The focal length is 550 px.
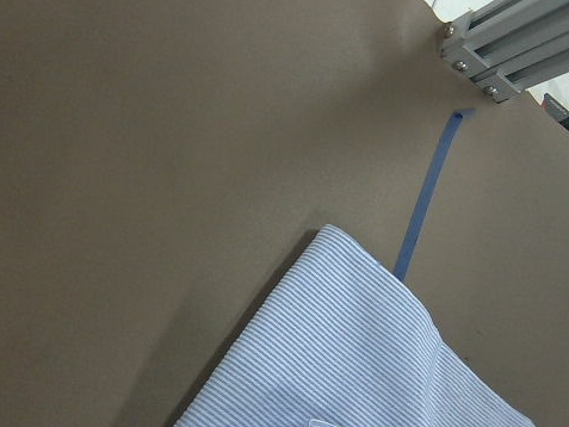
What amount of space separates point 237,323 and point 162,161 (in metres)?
0.097

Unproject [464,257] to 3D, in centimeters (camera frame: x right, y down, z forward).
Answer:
(12.7, 3.1, 38.9)

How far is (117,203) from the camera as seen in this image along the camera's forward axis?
286 mm

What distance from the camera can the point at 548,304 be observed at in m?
0.420

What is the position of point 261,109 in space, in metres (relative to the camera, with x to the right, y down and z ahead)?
(-0.014, -0.062, 0.331)

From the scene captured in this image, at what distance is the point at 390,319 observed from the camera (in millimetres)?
322

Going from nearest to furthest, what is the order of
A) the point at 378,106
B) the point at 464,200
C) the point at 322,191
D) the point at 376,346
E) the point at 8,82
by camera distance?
the point at 8,82, the point at 376,346, the point at 322,191, the point at 378,106, the point at 464,200

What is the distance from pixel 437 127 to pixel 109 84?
0.736ft

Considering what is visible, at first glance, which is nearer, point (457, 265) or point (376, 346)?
point (376, 346)

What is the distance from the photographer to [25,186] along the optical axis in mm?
268

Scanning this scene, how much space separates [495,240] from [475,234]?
0.064 feet

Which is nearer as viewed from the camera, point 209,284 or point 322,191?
point 209,284

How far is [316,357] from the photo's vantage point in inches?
12.29

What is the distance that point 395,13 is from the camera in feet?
1.271

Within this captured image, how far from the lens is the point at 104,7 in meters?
0.297

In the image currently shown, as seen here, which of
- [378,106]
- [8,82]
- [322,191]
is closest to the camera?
[8,82]

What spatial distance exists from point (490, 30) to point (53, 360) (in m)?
0.324

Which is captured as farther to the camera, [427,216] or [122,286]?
[427,216]

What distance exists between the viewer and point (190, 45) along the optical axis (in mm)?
316

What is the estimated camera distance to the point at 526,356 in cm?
40.2

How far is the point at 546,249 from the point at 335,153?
0.651 ft

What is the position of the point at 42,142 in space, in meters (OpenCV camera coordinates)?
(-0.119, -0.035, 0.274)

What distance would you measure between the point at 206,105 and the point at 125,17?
0.208 feet
